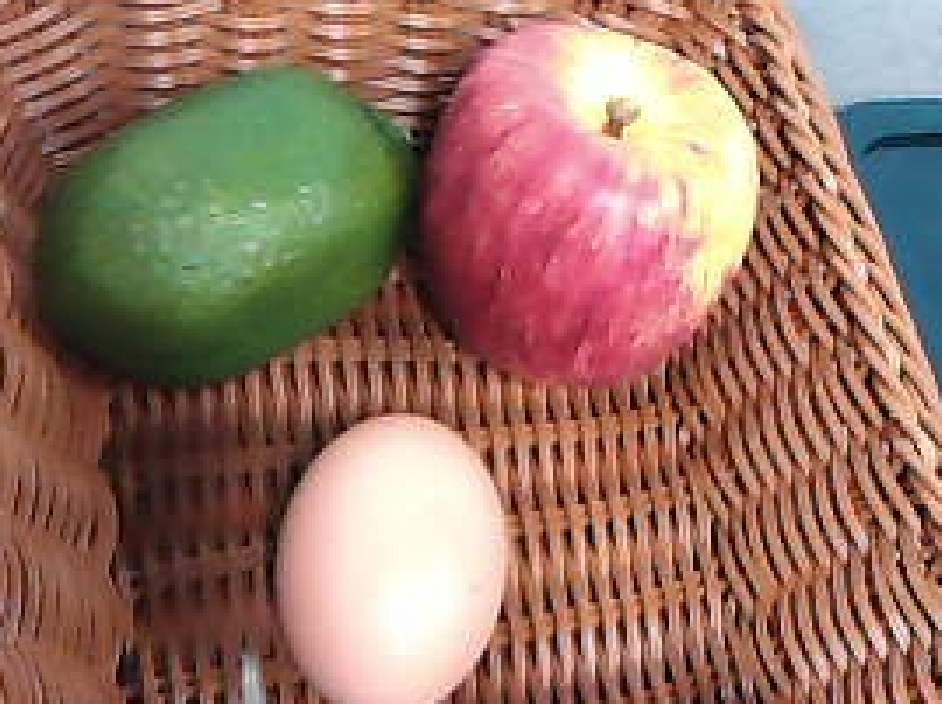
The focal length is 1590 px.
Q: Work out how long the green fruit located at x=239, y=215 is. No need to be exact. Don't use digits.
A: three inches
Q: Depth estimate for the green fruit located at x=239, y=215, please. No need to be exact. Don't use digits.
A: twelve inches
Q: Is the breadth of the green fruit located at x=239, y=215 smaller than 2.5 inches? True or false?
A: true
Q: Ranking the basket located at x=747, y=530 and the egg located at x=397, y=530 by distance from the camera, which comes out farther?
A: the basket
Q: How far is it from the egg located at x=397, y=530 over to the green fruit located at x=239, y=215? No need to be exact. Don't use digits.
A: three inches
